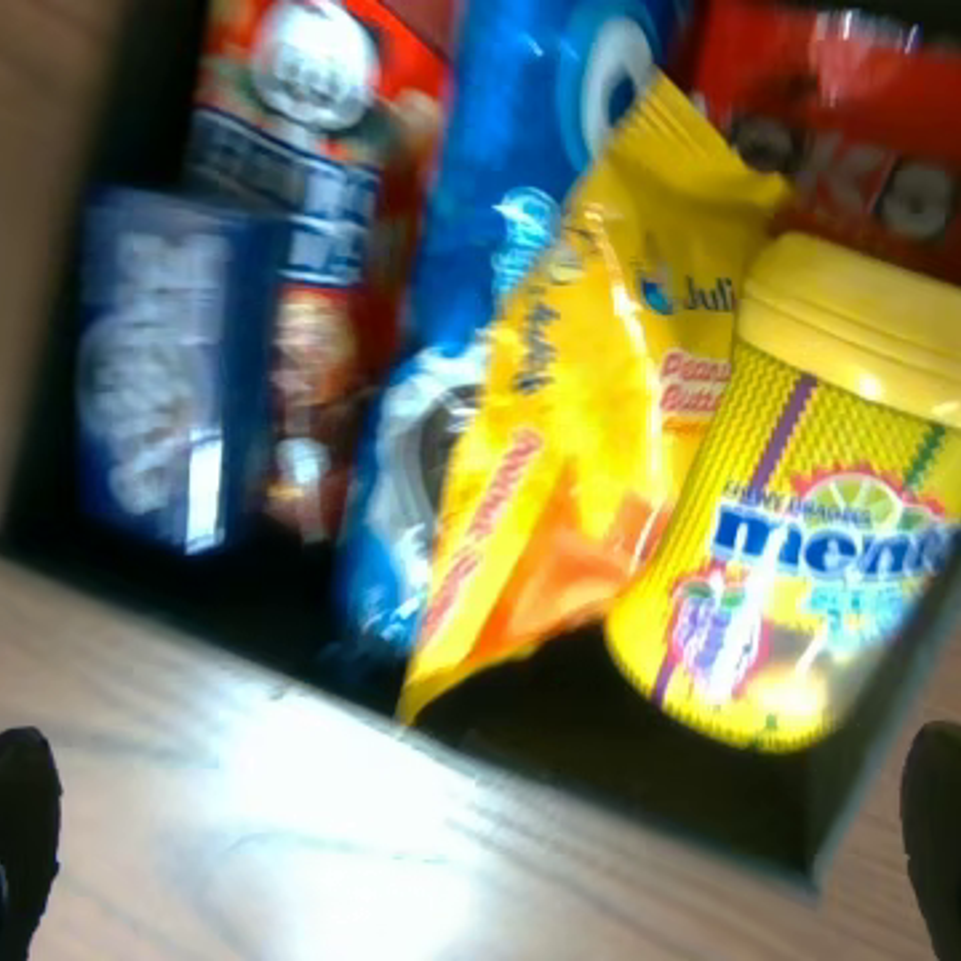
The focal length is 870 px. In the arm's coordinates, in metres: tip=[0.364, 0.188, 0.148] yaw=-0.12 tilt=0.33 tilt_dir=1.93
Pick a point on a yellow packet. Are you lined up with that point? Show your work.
Yellow packet: at (553, 457)
Going straight down, the gripper lands at: (527, 606)
Gap right in the image ≈ 0.005 m
Gap up in the image ≈ 0.029 m
Image right, in the arm's axes = (cos(yaw), sin(yaw)) = (cos(-0.12), sin(-0.12)) = (0.993, -0.120)
Image up, in the arm's axes = (-sin(yaw), cos(yaw)) = (0.120, 0.993)
Move = gap right × image right + gap up × image up = 0.005 × (0.993, -0.120) + 0.029 × (0.120, 0.993) = (0.008, 0.028) m
Target = tip + move = (0.364, 0.188) + (0.008, 0.028) = (0.372, 0.216) m
Distance to move = √(0.008² + 0.028²) = 0.029 m
Lined up (within 0.02 m)? 0.029 ≥ 0.02, so no
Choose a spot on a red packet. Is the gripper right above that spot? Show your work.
Red packet: at (876, 134)
Going straight down, the gripper lands at: (527, 606)
Gap right in the image ≈ 0.069 m
Gap up in the image ≈ 0.094 m
Image right, in the arm's axes = (cos(yaw), sin(yaw)) = (cos(-0.12), sin(-0.12)) = (0.993, -0.120)
Image up, in the arm's axes = (-sin(yaw), cos(yaw)) = (0.120, 0.993)
Move = gap right × image right + gap up × image up = 0.069 × (0.993, -0.120) + 0.094 × (0.120, 0.993) = (0.080, 0.085) m
Target = tip + move = (0.364, 0.188) + (0.080, 0.085) = (0.444, 0.273) m
Distance to move = √(0.080² + 0.085²) = 0.117 m
Lined up (within 0.02 m)? 0.117 ≥ 0.02, so no
